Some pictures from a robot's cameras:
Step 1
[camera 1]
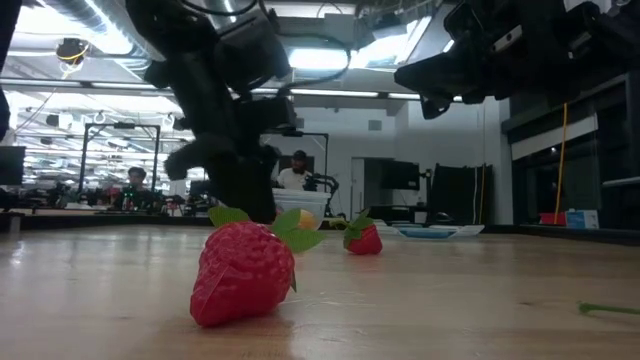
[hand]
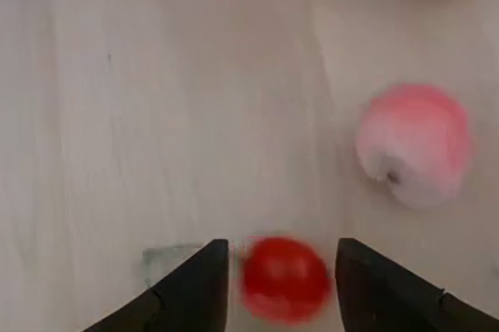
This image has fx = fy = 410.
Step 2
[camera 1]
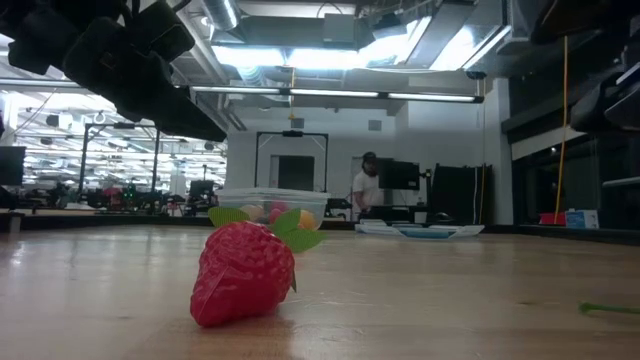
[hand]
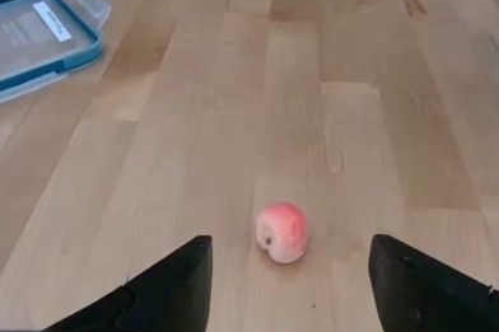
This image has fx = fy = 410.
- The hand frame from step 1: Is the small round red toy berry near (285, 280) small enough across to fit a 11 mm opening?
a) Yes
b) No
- b
